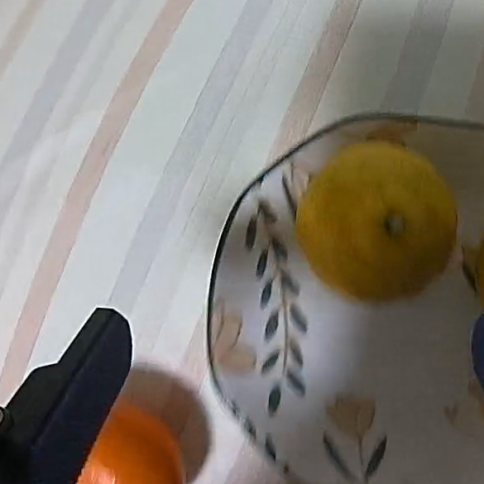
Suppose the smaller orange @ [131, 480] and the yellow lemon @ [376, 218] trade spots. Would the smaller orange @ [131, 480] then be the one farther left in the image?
no
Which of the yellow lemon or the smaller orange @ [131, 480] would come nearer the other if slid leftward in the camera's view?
the yellow lemon
